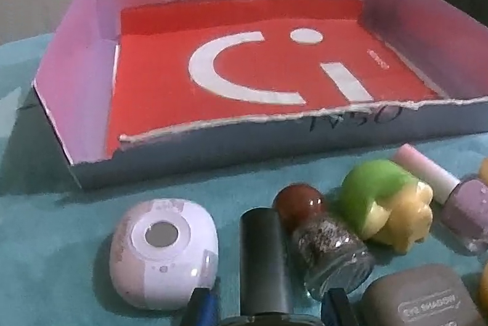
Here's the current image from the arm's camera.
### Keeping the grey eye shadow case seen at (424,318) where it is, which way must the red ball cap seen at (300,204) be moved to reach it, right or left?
right

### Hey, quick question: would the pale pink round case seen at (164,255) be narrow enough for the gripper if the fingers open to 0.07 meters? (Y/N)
Y

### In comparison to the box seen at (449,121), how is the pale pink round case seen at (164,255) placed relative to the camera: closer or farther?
closer

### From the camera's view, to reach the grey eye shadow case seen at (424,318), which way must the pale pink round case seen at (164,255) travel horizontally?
right

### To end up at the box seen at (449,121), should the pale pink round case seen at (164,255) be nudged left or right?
right

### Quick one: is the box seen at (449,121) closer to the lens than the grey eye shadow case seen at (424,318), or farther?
farther

